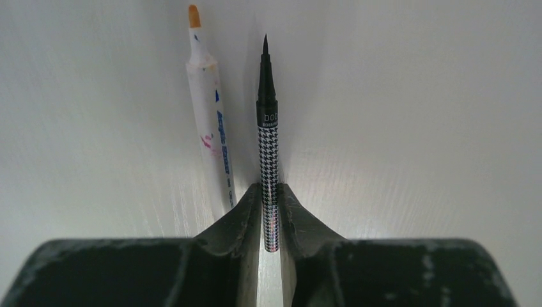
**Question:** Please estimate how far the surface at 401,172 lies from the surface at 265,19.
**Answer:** Approx. 11.1 cm.

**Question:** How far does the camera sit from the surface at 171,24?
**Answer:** Approx. 10.3 cm.

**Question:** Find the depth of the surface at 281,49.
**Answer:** Approx. 11.3 cm.

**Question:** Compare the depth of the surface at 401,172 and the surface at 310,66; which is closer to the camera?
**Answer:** The surface at 310,66.

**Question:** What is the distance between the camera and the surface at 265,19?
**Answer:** Approx. 10.7 cm.

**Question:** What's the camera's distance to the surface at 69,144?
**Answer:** Approx. 12.3 cm.

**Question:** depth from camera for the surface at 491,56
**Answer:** Approx. 12.6 cm.

